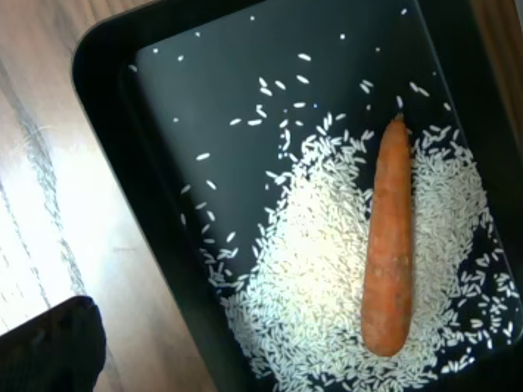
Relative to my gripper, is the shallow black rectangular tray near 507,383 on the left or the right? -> right
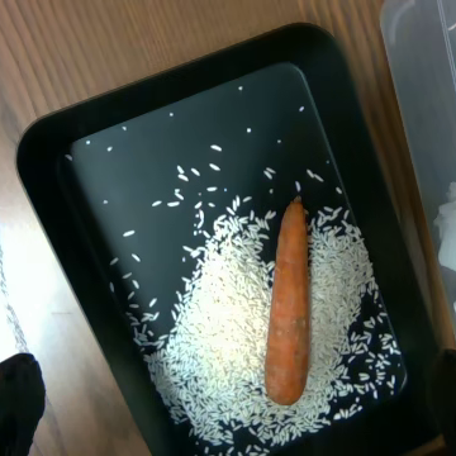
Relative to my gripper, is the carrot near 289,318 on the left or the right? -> right
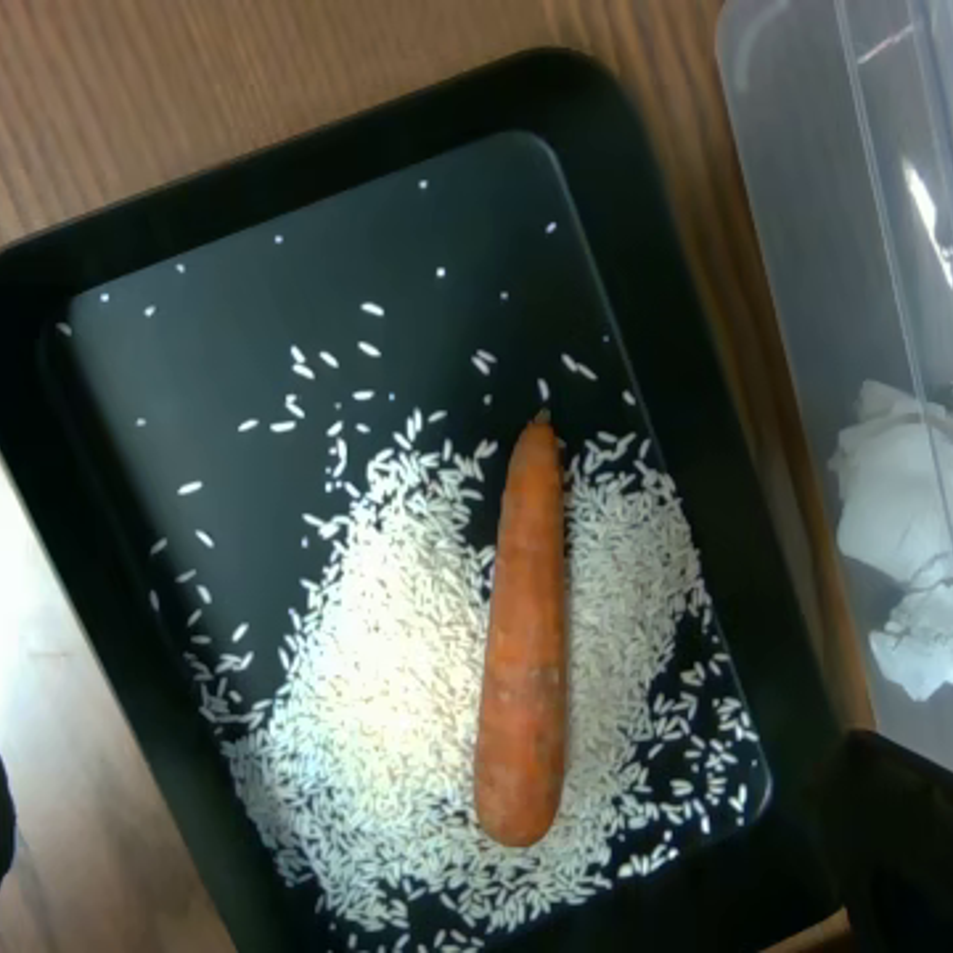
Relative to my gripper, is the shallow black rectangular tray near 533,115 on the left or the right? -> right
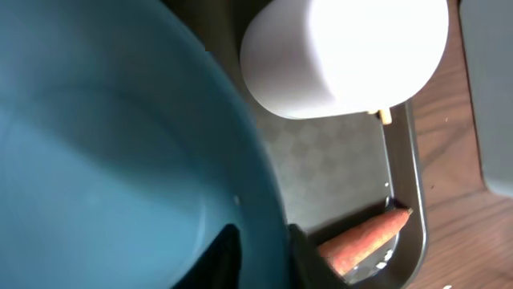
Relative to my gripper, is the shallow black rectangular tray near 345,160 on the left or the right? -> right
